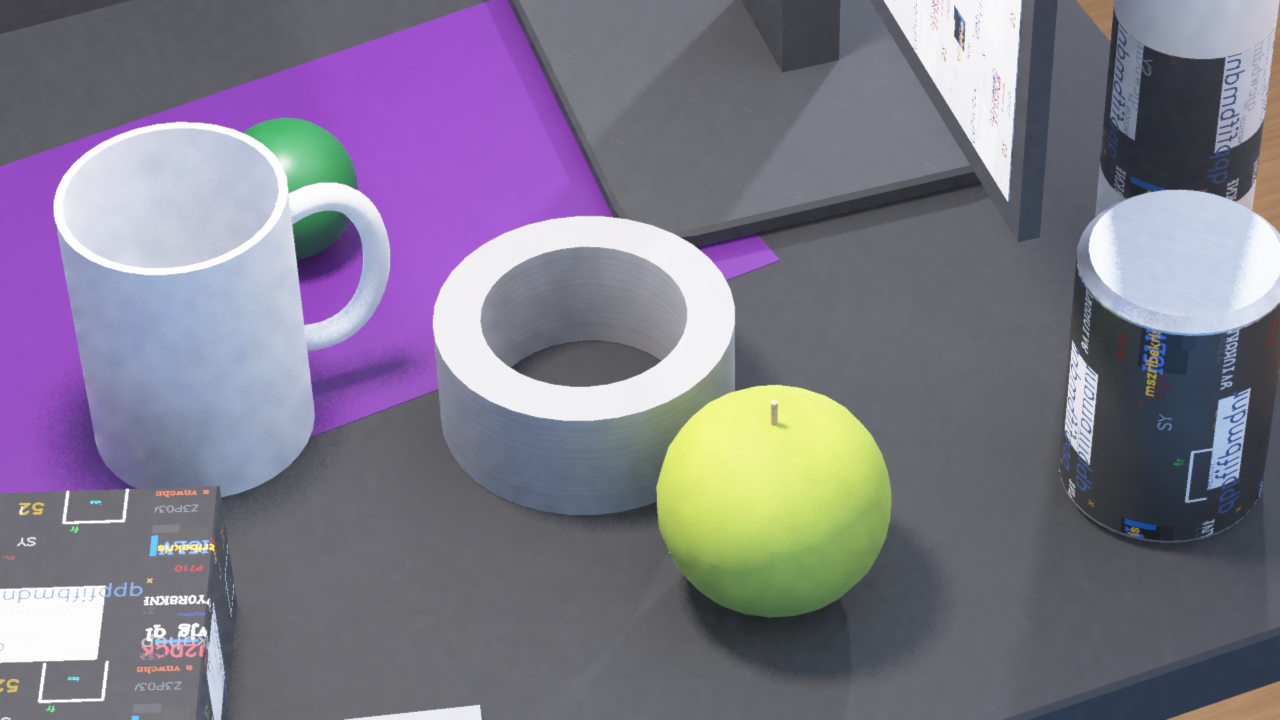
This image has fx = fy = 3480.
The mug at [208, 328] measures 0.12 metres across.
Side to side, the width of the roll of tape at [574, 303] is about 0.11 metres.
